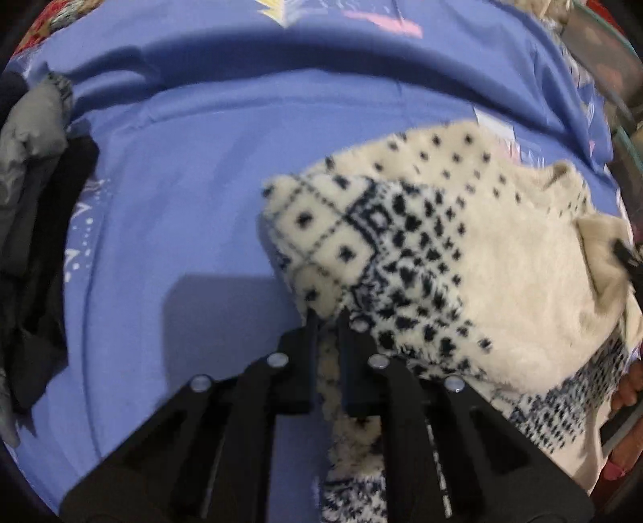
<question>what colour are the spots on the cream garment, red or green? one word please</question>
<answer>black</answer>
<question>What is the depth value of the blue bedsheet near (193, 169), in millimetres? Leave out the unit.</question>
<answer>156</answer>
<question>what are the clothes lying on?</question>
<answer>they're lying on a blue sheet of fabric with a few printed designs on it.</answer>
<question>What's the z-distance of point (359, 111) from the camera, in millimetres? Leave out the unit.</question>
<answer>194</answer>
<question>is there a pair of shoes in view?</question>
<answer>no, none in view</answer>
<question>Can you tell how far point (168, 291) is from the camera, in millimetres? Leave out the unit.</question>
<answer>124</answer>
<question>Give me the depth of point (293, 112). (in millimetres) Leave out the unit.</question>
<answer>184</answer>
